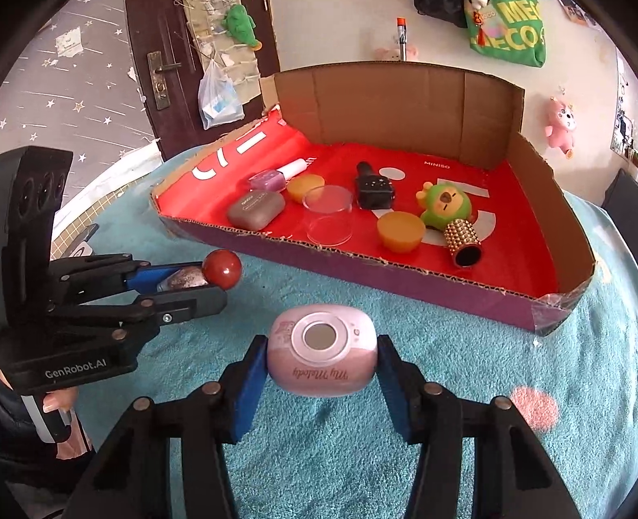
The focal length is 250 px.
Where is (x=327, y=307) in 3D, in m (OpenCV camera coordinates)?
(0.004, 0.022, 0.111)

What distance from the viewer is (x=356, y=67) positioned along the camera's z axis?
0.262 meters

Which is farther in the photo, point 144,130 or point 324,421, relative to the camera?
point 144,130

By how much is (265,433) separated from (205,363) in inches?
2.45

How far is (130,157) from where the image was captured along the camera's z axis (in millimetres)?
601

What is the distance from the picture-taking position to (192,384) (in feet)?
0.423

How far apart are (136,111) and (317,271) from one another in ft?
2.889

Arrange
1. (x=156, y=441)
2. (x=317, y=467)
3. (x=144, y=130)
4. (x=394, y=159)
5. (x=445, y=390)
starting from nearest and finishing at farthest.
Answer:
(x=156, y=441), (x=445, y=390), (x=317, y=467), (x=394, y=159), (x=144, y=130)

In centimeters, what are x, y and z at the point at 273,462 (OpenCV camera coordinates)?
(-2.3, 10.2, 9.4)

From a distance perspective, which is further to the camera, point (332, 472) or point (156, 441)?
point (332, 472)

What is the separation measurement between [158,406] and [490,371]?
6.49 inches

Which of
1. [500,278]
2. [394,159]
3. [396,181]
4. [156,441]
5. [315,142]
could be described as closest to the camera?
[156,441]

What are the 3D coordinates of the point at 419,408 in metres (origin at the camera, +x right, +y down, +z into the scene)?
(0.032, 0.047, 0.064)

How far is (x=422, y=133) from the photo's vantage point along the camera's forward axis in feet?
0.958

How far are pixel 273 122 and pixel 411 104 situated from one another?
21.0cm

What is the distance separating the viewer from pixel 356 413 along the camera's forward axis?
11.0cm

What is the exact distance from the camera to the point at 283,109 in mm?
353

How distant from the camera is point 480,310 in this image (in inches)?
5.05

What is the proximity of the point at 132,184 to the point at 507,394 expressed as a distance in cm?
97.9

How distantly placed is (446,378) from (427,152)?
0.303m

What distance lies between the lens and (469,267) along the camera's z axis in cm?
16.1

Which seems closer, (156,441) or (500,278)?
(156,441)

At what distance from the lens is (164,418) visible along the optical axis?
0.057 metres
